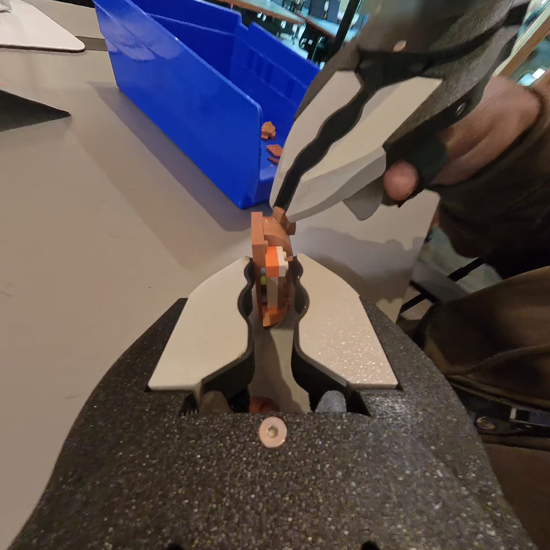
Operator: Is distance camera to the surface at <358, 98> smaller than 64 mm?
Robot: nope
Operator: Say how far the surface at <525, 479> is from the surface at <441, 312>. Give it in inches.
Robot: 6.3 in
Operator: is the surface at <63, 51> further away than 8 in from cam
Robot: yep
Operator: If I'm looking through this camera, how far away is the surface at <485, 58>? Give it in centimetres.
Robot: 10.1 cm
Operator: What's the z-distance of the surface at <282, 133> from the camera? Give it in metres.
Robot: 0.385 m
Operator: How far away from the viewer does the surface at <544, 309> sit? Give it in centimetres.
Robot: 16.2 cm
